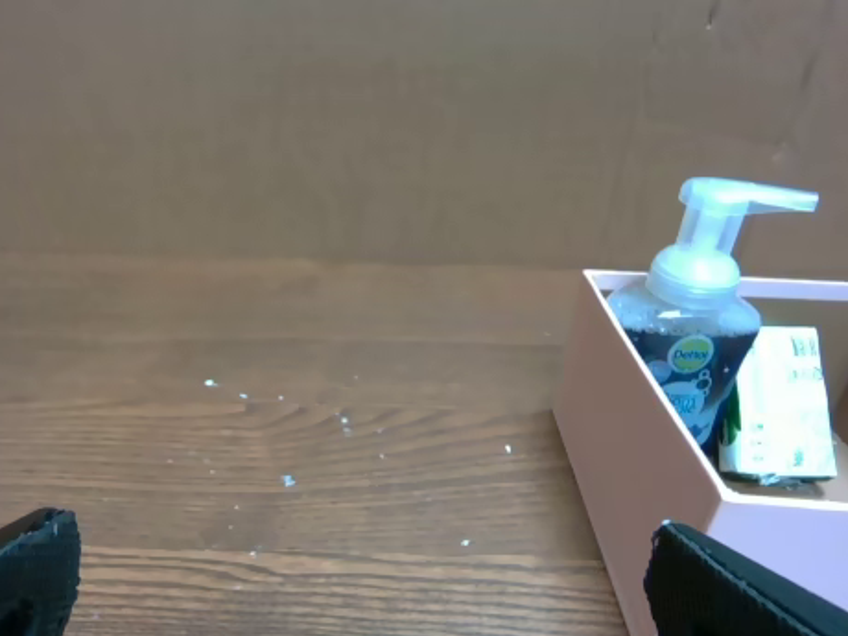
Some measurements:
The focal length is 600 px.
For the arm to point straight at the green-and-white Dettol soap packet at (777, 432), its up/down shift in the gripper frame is 0.125 metres down.
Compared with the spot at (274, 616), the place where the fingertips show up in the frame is higher.
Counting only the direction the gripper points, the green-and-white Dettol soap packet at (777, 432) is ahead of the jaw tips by 0.205 metres.
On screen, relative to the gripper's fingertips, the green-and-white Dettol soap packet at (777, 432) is higher.
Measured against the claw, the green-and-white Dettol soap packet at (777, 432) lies right.
